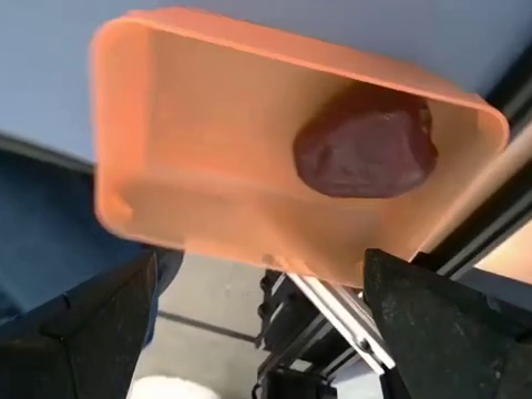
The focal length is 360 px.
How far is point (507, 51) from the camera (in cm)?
19.9
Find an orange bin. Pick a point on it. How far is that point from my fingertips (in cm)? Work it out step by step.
Where the fingertips would meet: at (257, 262), depth ≈ 10.9 cm
Orange bin: at (213, 83), depth ≈ 23.3 cm
Ahead = object depth - fingertip depth = 23.3 - 10.9 = 12.4 cm
Right of the fingertips ≈ -1.7 cm
Down from the fingertips ≈ -9.6 cm
Straight-line distance = √(ahead² + right² + down²) = √(12.4² + (-1.7)² + (-9.6)²) = 15.8 cm
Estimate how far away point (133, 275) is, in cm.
8.4
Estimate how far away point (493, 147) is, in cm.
17.7
